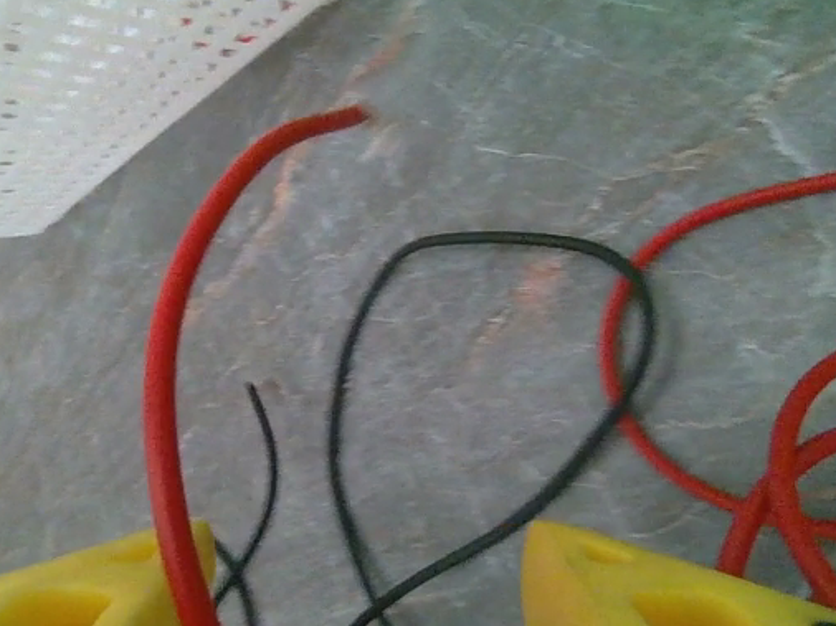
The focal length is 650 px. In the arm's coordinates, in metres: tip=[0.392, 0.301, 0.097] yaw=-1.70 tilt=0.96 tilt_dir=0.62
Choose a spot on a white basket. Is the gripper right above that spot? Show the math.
White basket: at (15, 55)
Going straight down, the gripper lands at: (605, 507)
Error right in the picture: about -0.128 m
Error up in the picture: about 0.128 m
Picture right, in the arm's axes = (cos(yaw), sin(yaw)) = (cos(-1.70), sin(-1.70)) = (-0.129, -0.992)
Picture up, in the arm's axes = (-sin(yaw), cos(yaw)) = (0.992, -0.129)
Move = error right * picture right + error up * picture up = -0.128 * (-0.129, -0.992) + 0.128 * (0.992, -0.129) = (0.143, 0.110) m
New position = tip + move = (0.392, 0.301) + (0.143, 0.110) = (0.535, 0.411) m
Length of the move = sqrt(0.143^2 + 0.110^2) = 0.180 m
Lined up (within 0.02 m)? 0.180 >= 0.02, so no
